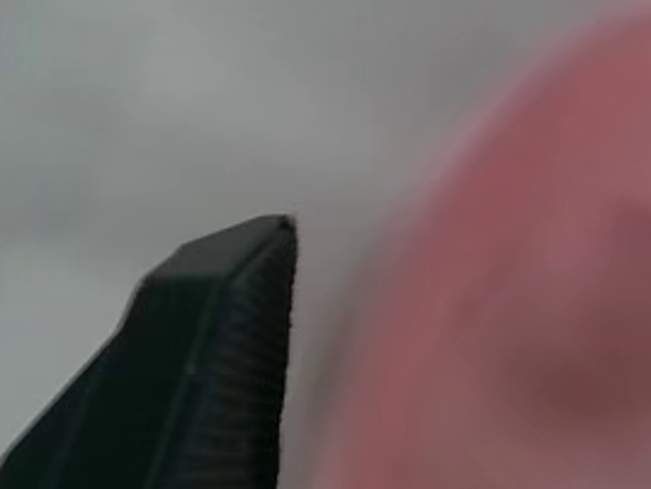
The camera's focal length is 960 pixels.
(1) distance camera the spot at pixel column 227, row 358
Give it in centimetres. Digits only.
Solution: 7.4
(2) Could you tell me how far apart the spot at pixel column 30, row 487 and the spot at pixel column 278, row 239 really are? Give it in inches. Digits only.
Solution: 1.4
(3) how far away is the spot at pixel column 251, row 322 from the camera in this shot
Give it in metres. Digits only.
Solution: 0.082
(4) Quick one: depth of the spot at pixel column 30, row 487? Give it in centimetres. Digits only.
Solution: 6.6
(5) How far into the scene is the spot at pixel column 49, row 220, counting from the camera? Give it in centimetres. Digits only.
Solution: 15.0
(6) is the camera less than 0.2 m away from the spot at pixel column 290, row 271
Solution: yes
